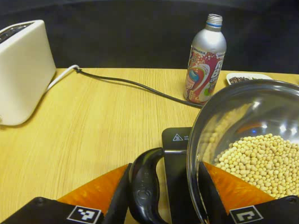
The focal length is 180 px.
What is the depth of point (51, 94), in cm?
32.1
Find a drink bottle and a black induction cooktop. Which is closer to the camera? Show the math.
Drink bottle: at (205, 59), depth ≈ 28.1 cm
Black induction cooktop: at (177, 166), depth ≈ 17.4 cm
Compare the depths: 17.4 < 28.1
Closer: black induction cooktop
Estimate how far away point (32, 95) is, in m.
0.270
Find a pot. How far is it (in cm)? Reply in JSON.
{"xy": [281, 150], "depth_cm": 18.9}
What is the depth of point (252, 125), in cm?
21.1
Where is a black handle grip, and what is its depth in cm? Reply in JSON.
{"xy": [146, 192], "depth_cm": 10.1}
